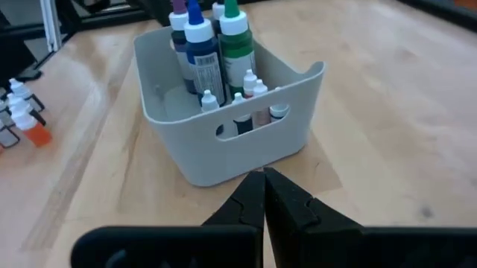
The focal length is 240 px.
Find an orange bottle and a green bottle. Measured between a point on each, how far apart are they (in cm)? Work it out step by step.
Orange bottle: pixel (37, 133), depth ≈ 27.4 cm
Green bottle: pixel (235, 37), depth ≈ 24.7 cm
Offset across the image ≈ 24.8 cm
Depth offset = 27.4 - 24.7 = 2.7 cm
Total distance = √(offset across the image² + depth offset²) = √(24.8² + 2.7²) = 24.9 cm
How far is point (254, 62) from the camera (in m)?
0.28
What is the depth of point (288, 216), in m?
0.07
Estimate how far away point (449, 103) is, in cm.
25.4
